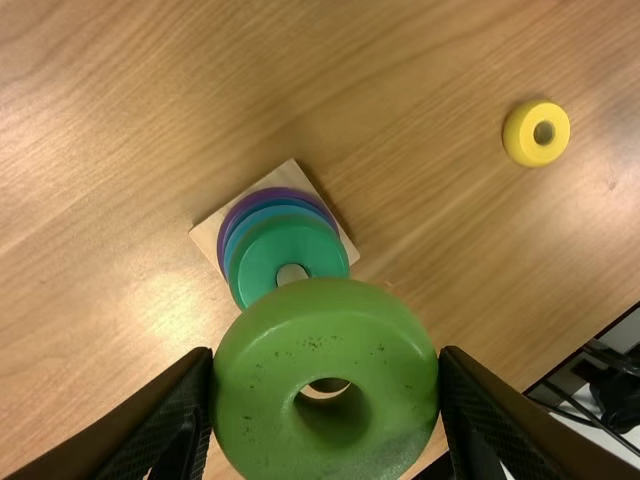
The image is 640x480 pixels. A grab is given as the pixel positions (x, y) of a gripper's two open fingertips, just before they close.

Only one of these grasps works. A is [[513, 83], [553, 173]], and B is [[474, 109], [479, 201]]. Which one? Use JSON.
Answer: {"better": "A", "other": "misses"}

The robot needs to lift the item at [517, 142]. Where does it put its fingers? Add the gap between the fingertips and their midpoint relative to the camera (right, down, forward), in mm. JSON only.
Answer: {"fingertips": [[529, 87], [529, 179]], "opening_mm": 69, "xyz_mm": [159, -80, 300]}

